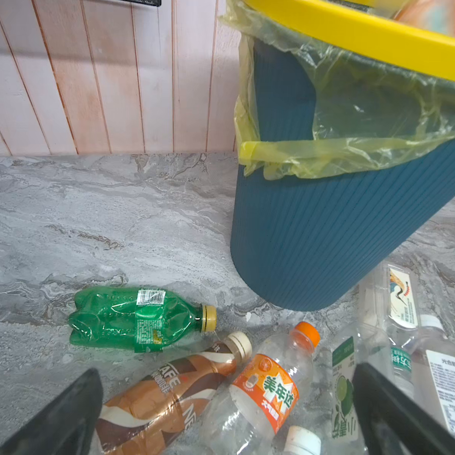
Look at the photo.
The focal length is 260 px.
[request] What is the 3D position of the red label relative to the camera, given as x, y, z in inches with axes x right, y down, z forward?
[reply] (1.4, 5.1, 9.5)
